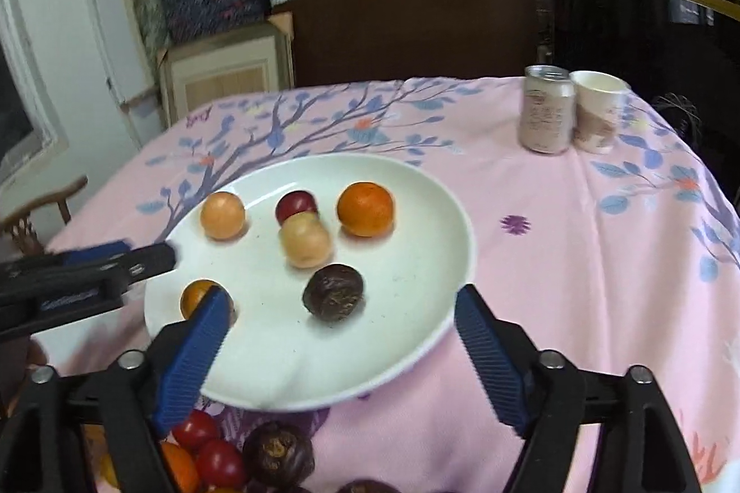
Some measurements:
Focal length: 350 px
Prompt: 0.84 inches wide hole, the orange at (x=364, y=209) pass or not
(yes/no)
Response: No

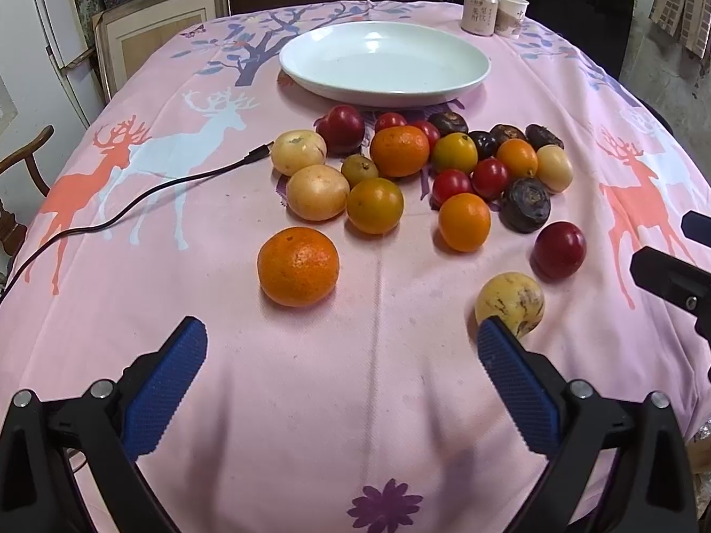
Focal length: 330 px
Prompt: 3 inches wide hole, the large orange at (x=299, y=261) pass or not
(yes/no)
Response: Yes

